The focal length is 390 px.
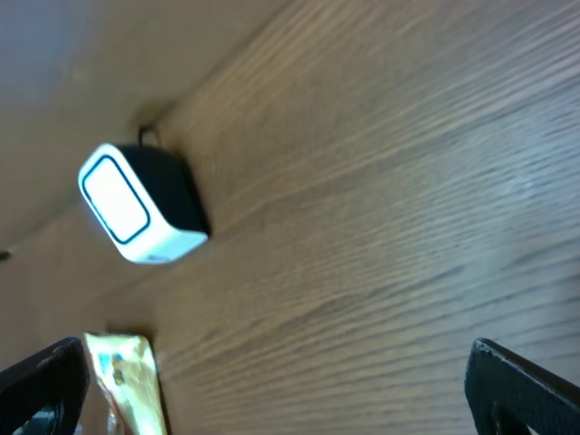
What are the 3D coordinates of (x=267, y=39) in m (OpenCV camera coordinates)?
(-0.021, -0.163, 0.356)

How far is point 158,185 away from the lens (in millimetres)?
383

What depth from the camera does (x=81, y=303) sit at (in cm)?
61.2

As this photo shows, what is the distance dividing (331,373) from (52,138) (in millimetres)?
398

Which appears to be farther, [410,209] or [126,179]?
[126,179]

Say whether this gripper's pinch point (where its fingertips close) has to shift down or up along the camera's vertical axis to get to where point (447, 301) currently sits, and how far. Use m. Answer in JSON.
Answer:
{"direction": "down", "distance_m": 0.024}

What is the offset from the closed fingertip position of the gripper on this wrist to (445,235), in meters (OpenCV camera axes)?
(0.110, -0.022, 0.179)

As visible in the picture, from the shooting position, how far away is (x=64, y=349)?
84 mm

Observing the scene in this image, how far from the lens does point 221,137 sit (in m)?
0.399

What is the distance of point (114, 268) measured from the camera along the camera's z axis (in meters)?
0.543

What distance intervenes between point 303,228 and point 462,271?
13.2 centimetres

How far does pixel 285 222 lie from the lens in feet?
1.166

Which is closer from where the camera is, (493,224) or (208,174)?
(493,224)

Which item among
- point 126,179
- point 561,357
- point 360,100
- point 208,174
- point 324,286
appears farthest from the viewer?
point 208,174

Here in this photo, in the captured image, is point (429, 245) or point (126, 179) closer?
point (429, 245)

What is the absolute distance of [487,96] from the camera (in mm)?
253

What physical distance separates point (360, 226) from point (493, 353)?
227mm

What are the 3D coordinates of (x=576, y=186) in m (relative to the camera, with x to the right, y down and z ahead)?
(0.164, -0.018, 0.229)

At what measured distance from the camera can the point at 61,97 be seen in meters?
0.374

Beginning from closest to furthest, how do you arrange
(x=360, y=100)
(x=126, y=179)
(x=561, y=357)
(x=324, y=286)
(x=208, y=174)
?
(x=561, y=357) → (x=360, y=100) → (x=324, y=286) → (x=126, y=179) → (x=208, y=174)

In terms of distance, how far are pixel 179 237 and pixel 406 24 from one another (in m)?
0.271

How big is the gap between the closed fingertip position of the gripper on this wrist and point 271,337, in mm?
291

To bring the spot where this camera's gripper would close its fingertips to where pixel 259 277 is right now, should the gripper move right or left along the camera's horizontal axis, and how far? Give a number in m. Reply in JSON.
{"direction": "left", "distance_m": 0.026}

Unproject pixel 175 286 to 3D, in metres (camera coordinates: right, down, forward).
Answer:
(-0.136, 0.082, 0.460)

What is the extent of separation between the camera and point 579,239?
230mm

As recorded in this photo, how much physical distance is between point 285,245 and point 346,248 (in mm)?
62

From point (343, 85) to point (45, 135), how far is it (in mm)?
342
